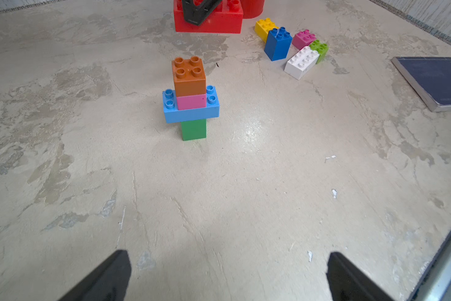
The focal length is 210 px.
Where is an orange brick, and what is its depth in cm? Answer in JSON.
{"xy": [188, 69], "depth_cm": 20.0}
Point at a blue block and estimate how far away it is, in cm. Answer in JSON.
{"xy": [278, 43], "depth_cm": 35.8}
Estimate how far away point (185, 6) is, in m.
0.176
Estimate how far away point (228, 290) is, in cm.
19.2
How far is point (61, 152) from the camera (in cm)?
25.2
